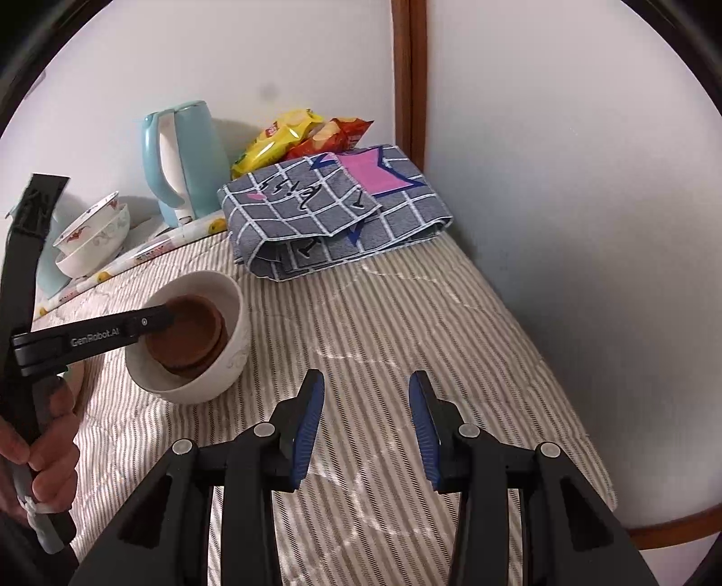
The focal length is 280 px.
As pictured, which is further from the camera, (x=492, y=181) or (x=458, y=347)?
(x=492, y=181)

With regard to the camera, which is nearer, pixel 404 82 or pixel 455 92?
pixel 455 92

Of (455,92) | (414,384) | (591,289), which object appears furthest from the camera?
(455,92)

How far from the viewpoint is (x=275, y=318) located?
262 millimetres

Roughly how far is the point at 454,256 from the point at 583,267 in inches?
6.50

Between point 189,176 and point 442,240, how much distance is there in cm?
38.1

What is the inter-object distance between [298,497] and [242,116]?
59.0cm

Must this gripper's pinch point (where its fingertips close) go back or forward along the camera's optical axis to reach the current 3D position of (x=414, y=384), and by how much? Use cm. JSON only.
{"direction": "back", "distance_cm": 1.9}

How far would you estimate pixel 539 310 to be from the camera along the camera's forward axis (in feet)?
1.155

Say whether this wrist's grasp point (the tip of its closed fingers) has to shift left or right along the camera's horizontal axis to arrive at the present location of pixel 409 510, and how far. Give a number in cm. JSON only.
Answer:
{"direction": "right", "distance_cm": 2.9}

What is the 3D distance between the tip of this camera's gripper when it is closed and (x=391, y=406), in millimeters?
87

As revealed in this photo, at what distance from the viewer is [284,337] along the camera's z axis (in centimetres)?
24.8

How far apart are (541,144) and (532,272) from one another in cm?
18.4

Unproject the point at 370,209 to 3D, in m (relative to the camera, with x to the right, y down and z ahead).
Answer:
(0.005, -0.117, 0.320)

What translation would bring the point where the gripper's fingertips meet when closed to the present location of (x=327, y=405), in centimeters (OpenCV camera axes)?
(-3.1, 4.0, 7.7)

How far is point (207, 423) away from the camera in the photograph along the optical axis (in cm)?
19.2

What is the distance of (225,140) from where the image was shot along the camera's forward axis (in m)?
0.423

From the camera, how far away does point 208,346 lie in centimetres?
19.1

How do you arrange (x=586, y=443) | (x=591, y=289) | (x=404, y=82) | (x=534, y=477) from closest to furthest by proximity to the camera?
(x=534, y=477) < (x=586, y=443) < (x=591, y=289) < (x=404, y=82)

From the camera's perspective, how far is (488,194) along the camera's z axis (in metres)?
0.393

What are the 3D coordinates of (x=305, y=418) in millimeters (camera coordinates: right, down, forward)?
(-20, 37, 86)

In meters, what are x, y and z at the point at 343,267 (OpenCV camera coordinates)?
(-0.025, -0.044, 0.305)

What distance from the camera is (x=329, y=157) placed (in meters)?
0.335

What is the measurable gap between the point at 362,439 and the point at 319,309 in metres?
0.130

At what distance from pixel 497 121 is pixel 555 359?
35.7 cm

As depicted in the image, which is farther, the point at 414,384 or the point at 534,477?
the point at 414,384

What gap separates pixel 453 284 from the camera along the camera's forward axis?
28.7cm
